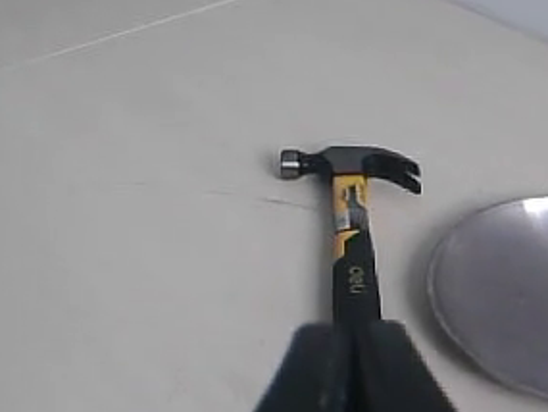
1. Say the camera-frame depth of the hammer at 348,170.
27.7 inches or so.
